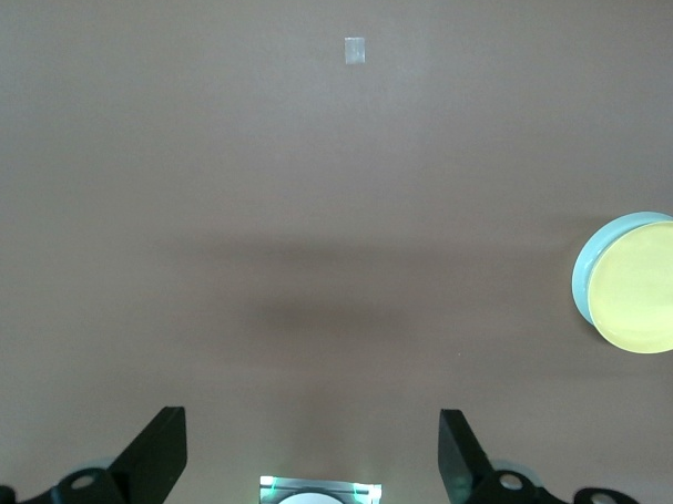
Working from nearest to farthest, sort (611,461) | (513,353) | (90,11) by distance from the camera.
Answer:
1. (90,11)
2. (513,353)
3. (611,461)

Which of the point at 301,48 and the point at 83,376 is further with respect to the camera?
the point at 83,376

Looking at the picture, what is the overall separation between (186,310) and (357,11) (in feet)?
1.49

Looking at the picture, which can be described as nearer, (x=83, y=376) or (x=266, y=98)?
(x=266, y=98)

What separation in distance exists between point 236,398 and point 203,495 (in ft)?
0.63

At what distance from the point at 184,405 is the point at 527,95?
649mm

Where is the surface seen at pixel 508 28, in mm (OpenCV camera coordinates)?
(210, -274, 521)

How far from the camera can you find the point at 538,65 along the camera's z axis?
1.742 feet

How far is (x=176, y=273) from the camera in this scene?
59.8 cm

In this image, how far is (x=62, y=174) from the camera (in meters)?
0.56

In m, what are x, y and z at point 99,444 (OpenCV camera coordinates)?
(-0.370, 0.301, 0.665)

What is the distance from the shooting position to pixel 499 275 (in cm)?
59.7

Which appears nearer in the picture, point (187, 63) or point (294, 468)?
point (187, 63)

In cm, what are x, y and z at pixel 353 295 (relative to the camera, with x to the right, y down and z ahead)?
(2.3, 6.1, 60.5)

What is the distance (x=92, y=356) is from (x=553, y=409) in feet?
2.29

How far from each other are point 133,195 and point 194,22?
23.1 cm

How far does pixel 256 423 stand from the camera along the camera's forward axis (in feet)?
2.15

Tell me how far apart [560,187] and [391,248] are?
23.8 centimetres

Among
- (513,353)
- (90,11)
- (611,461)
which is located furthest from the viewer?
(611,461)

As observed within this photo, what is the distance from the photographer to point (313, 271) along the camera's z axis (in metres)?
0.60

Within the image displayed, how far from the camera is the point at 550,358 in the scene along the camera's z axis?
628 mm

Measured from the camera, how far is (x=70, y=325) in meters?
0.62

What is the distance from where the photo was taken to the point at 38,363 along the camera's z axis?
632 millimetres
